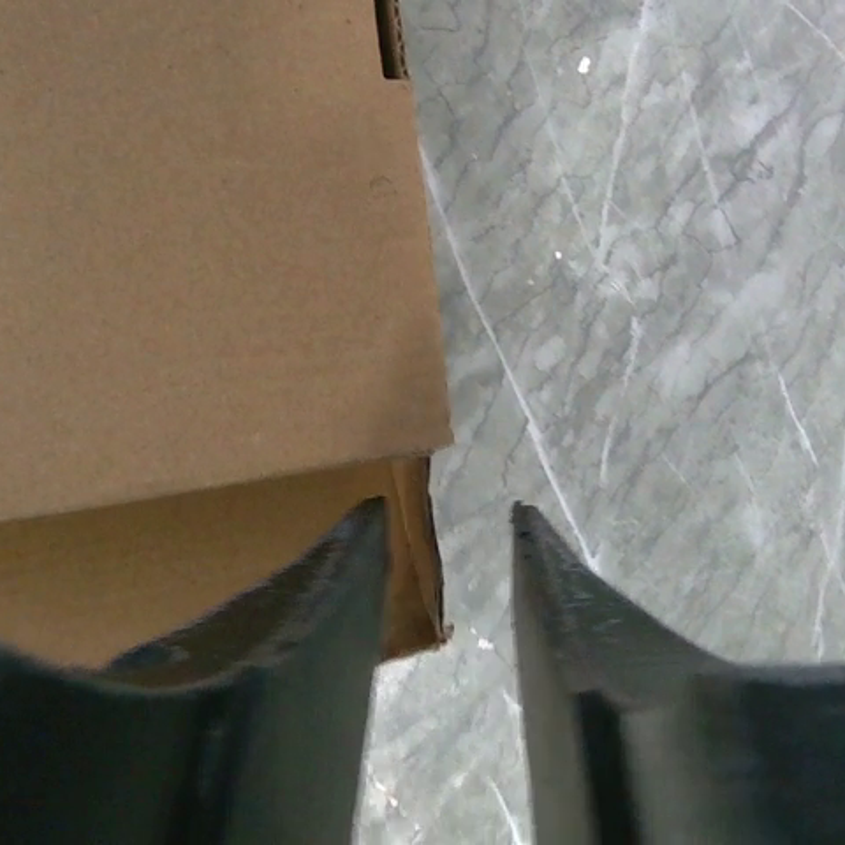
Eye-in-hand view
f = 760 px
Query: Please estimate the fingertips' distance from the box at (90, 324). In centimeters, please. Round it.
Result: 7
